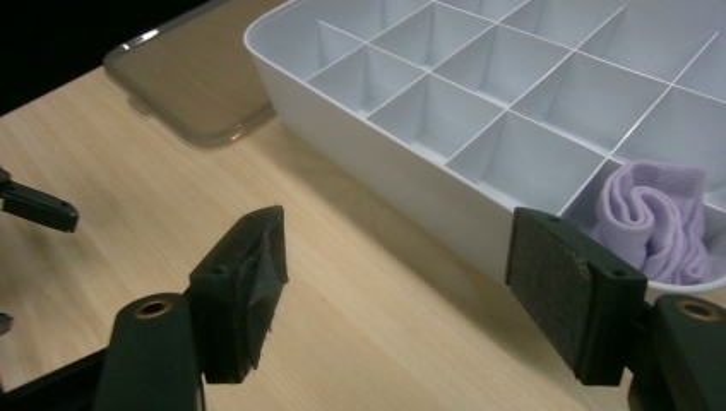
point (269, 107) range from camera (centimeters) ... 33.0
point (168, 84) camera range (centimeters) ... 37.0
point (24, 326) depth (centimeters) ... 23.4
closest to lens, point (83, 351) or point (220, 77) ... point (83, 351)
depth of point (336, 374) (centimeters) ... 20.0
